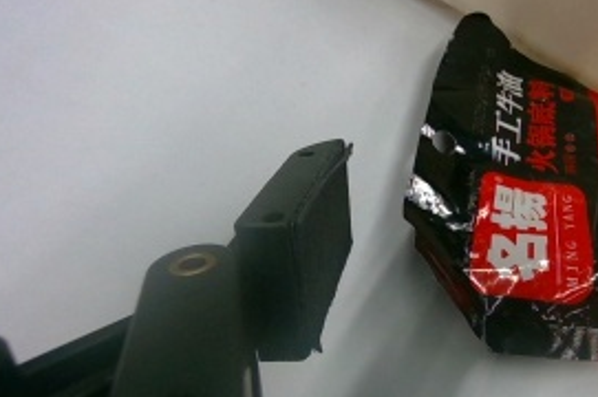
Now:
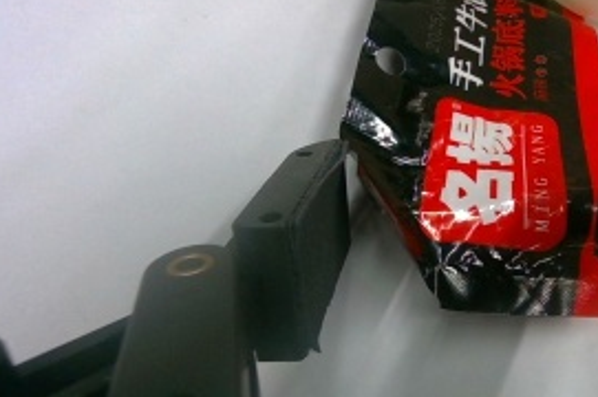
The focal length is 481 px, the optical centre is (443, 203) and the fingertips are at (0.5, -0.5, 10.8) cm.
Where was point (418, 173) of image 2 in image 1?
[467, 237]
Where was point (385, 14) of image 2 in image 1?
[438, 102]
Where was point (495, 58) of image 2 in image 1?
[530, 136]
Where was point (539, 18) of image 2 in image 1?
[567, 100]
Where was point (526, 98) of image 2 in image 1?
[557, 171]
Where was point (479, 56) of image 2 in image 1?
[517, 135]
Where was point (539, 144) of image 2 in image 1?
[569, 212]
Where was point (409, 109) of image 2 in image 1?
[460, 183]
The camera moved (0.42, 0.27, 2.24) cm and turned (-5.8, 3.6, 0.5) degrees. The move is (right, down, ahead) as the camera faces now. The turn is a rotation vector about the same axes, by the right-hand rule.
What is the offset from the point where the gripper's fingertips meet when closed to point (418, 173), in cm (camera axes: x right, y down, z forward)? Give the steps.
Same point in image 1: (467, 237)
Lens distortion: small
Corrected for the turn = (467, 237) rotated by (5.8, -3.6, -0.5) degrees = (437, 188)
Disparity in x = 437 − 418 = 19 px
Pixels from centre = 437 − 443 = -6 px
Depth = (focal length × move right − pixels from centre × move ahead) / disparity = (481 × 0.42 − (-6) × 2.24) / 19 = (202.02 − (-13.44)) / 19 = 215.46 / 19 = 11.3 cm
Right of the camera = (x − centre x) × depth / focal length = (418 − 443) × 11.3 / 481 = -0.6 cm
Down from the camera = (y − centre y) × depth / focal length = (173 − 203) × 11.3 / 481 = -0.7 cm
Offset = (right, down, depth) − fingertips = (-0.6, -0.7, 11.3) − (0.5, -0.5, 10.8) = (-1.1, -0.2, 0.5) cm
Is that point where the fingertips would close? maybe
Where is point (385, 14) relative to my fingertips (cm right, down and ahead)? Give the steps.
Same point in image 1: (438, 102)
Lens distortion: small
Corrected for the turn = (438, 102) rotated by (5.8, -3.6, -0.5) degrees = (406, 50)
Disparity in y = 50 − 14 = 36 px
Pixels from centre = 50 − 203 = -153 px
Depth = (focal length × move down − pixels from centre × move ahead) / disparity = (481 × 0.27 − (-153) × 2.24) / 36 = (129.87 − (-342.72)) / 36 = 472.59 / 36 = 13.1 cm
Right of the camera = (x − centre x) × depth / focal length = (385 − 443) × 13.1 / 481 = -1.6 cm
Down from the camera = (y − centre y) × depth / focal length = (14 − 203) × 13.1 / 481 = -5.1 cm
Offset = (right, down, depth) − fingertips = (-1.6, -5.1, 13.1) − (0.5, -0.5, 10.8) = (-2.1, -4.6, 2.3) cm
Is that point where the fingertips would close? no
